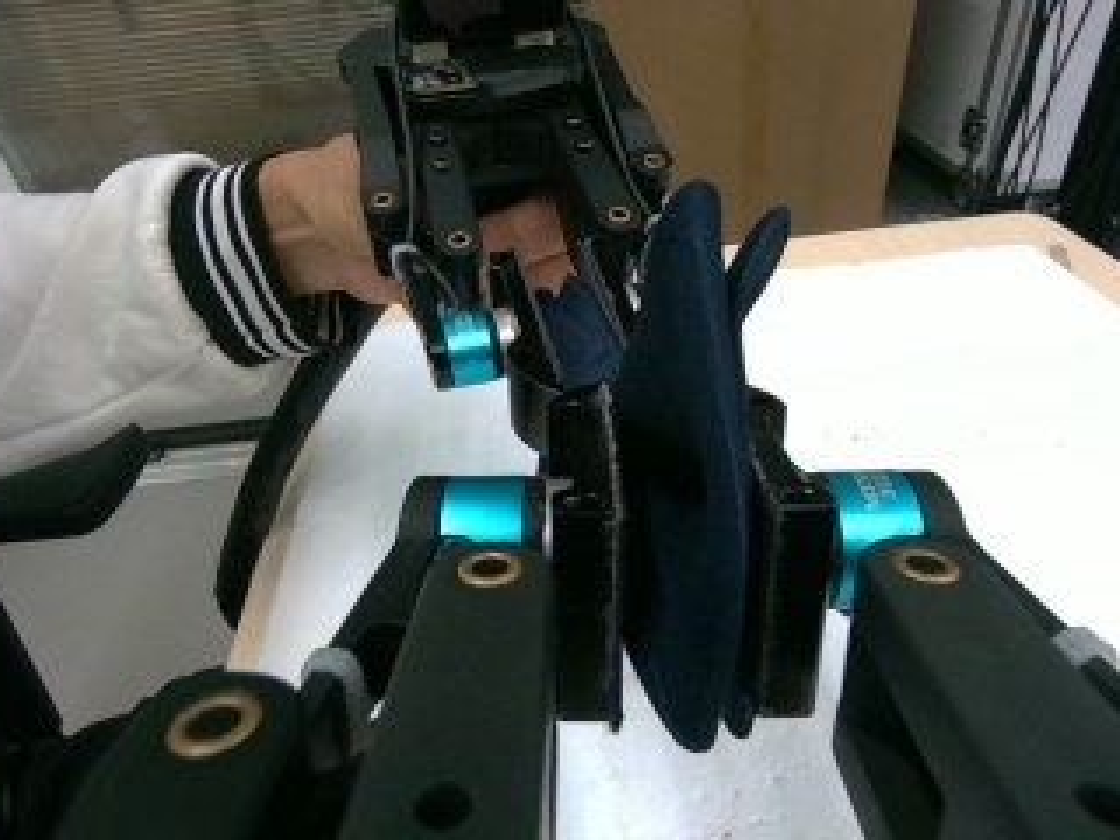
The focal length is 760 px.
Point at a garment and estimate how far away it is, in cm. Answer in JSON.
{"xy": [57, 316], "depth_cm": 29.3}
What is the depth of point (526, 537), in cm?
8.5
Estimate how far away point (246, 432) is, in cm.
163.3
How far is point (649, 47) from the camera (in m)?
1.69
